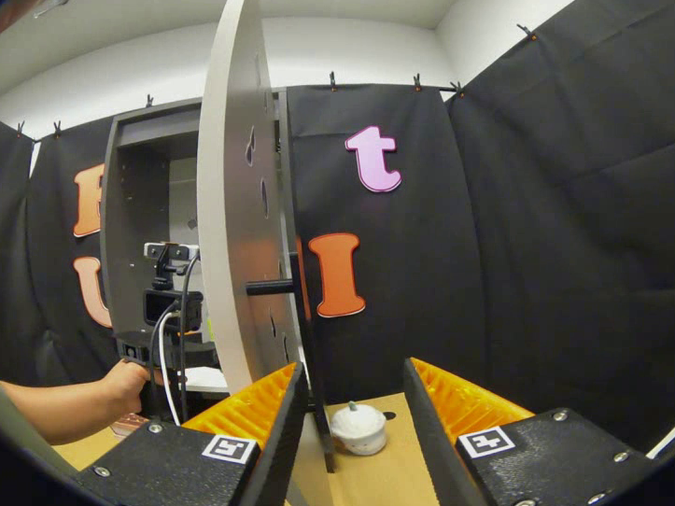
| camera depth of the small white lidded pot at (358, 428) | 0.48 m |
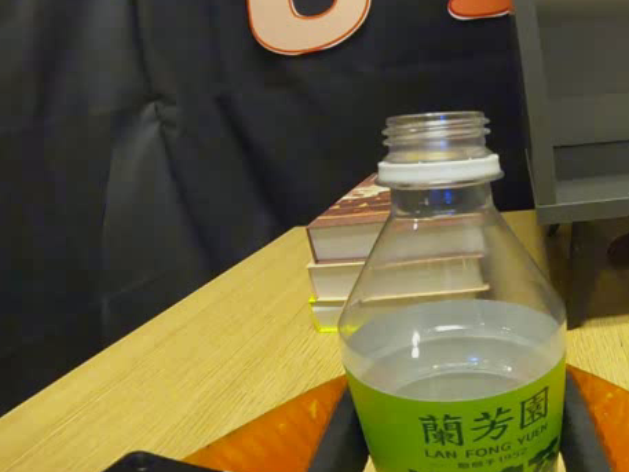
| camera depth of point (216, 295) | 0.63 m |
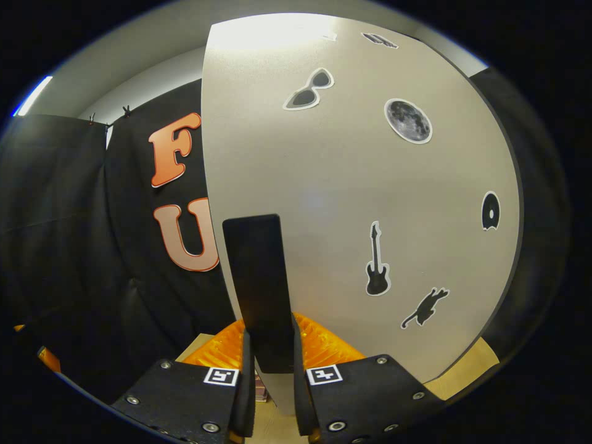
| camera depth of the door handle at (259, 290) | 0.11 m |
